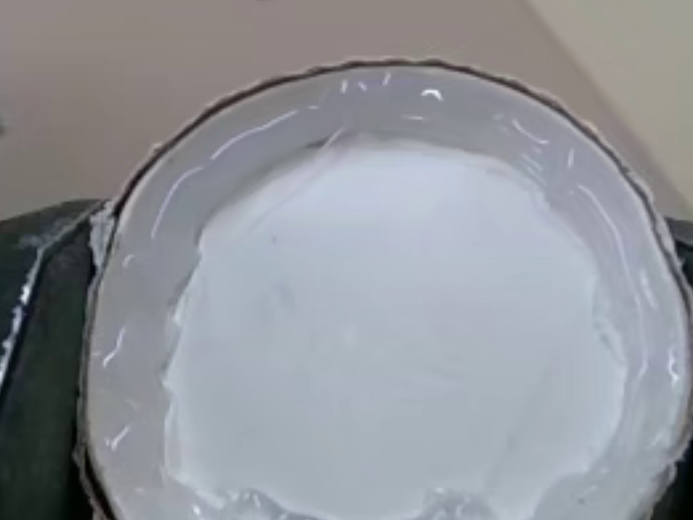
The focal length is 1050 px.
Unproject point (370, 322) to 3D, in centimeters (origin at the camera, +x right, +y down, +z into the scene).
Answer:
(0.2, 0.5, 8.6)

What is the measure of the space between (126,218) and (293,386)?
0.069ft

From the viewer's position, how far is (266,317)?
0.285 ft

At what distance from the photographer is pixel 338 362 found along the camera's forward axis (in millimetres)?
84

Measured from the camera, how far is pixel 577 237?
88mm

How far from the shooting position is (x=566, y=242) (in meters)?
0.088

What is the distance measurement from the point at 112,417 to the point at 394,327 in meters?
0.023

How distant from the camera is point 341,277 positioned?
88 millimetres

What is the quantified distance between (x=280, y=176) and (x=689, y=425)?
0.039 meters

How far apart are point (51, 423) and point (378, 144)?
38 mm

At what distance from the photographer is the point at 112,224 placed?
0.090 metres

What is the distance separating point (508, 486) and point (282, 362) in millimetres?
20

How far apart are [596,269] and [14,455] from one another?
47 millimetres

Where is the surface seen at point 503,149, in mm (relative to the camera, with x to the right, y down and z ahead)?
(14, -10, 94)

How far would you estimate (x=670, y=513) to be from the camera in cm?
8.0

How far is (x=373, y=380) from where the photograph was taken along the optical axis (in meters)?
0.083

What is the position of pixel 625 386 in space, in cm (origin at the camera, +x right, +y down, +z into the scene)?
(2.0, 0.9, 8.0)

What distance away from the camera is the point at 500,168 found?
93mm
